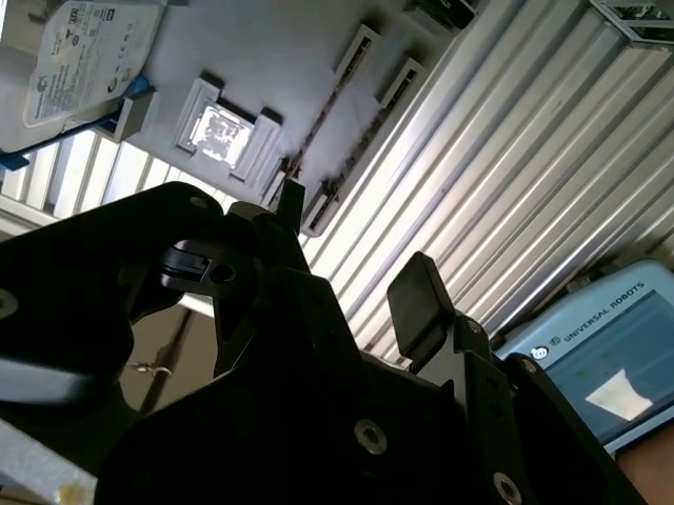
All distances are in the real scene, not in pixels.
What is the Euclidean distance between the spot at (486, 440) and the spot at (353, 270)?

Roughly 309mm.

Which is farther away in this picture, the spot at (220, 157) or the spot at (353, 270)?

The spot at (353, 270).

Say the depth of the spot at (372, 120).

Roughly 304mm.

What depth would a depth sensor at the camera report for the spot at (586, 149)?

Roughly 326mm.

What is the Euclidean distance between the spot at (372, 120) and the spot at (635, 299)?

Roughly 274mm.

